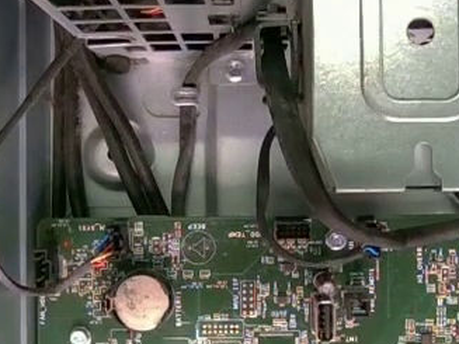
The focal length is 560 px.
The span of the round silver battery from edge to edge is 0.022 meters.
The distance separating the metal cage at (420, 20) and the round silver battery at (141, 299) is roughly 0.133 meters.
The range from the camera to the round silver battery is 0.198 meters.
